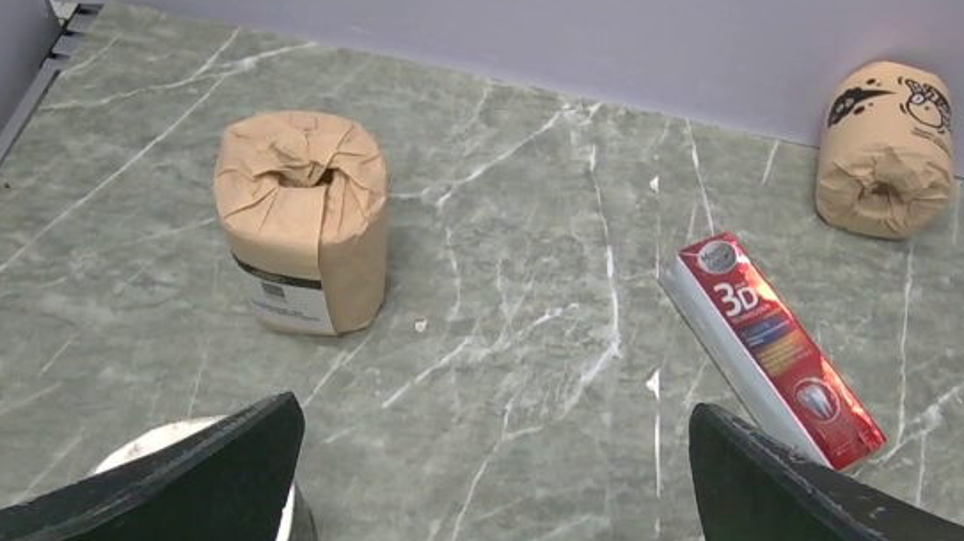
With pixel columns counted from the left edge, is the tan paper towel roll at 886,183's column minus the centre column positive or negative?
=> positive
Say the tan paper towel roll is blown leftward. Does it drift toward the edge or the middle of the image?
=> the middle
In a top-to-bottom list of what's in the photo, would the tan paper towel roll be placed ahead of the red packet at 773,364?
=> yes
